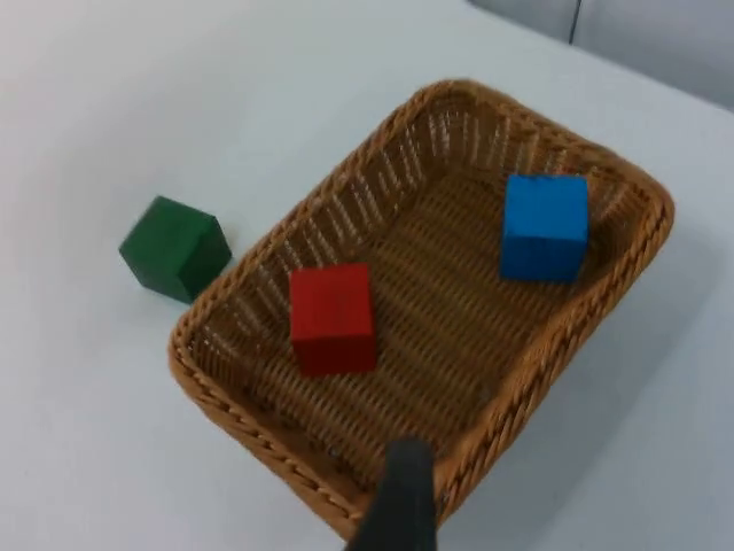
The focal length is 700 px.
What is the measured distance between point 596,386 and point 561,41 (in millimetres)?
344

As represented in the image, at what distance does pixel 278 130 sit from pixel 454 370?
0.850 ft

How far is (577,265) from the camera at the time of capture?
17.94 inches

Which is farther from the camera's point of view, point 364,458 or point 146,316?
point 146,316

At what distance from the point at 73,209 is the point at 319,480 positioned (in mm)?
321

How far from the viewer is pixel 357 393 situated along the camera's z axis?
449 mm

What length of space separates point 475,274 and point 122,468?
0.869ft

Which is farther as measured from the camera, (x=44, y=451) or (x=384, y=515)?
(x=44, y=451)

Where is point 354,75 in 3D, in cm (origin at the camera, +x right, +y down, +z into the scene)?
(-0.9, -19.0, 60.3)

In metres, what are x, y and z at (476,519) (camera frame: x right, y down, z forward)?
(0.065, 0.132, 0.415)

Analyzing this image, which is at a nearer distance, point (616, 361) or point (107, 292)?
point (616, 361)

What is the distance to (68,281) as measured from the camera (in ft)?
1.702

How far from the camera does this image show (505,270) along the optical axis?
1.552ft

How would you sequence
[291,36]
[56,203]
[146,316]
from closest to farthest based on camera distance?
[146,316] → [56,203] → [291,36]

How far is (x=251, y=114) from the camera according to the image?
59.0cm

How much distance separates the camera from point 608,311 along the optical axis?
0.408 meters

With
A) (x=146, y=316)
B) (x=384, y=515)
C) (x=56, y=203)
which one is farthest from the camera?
(x=56, y=203)

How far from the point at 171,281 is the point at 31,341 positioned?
11.2 cm

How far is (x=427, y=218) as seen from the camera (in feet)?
1.684

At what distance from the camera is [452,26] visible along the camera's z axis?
624 mm

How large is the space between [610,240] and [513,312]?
82mm

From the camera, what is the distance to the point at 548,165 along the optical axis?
0.487 metres

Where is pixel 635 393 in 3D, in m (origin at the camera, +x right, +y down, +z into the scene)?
(0.172, 0.062, 0.447)
